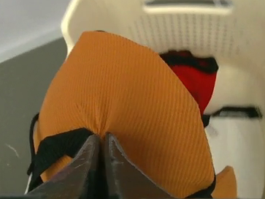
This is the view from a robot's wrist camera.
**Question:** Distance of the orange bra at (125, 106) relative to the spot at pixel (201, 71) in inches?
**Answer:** around 11 inches

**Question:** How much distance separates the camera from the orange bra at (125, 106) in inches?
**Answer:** around 6 inches

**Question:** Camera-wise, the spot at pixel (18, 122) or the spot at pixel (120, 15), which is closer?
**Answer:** the spot at pixel (120, 15)

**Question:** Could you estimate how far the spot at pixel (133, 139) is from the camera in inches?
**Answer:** around 6 inches

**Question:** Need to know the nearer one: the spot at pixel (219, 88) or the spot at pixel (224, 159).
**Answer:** the spot at pixel (224, 159)

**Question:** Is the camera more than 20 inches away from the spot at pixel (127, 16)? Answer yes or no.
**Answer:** no

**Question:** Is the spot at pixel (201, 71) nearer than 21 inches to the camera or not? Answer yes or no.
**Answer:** yes

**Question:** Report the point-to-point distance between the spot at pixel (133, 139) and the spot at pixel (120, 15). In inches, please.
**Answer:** around 11 inches

